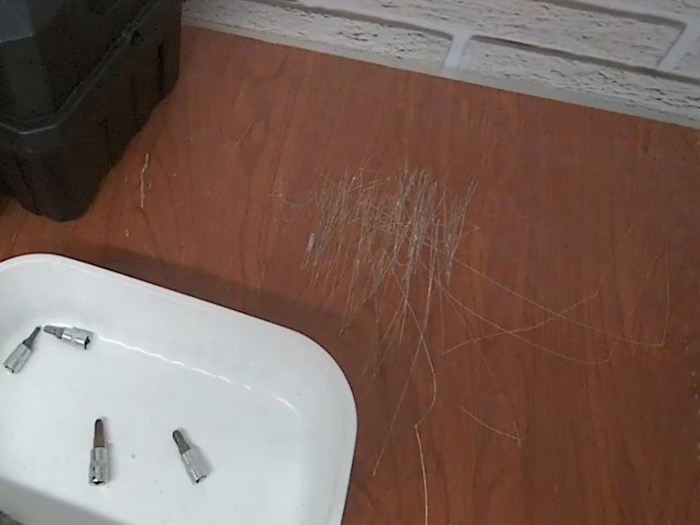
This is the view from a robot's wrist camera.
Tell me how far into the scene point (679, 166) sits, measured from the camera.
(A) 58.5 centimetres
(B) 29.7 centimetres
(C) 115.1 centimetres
(A)
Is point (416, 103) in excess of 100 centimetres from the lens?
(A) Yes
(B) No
(B)
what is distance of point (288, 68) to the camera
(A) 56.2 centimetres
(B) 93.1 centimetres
(A)
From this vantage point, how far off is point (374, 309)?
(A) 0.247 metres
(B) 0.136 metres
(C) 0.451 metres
(C)
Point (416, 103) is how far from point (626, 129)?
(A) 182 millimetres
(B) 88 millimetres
(A)
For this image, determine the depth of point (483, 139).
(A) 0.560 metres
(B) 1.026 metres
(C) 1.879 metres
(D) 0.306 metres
(A)
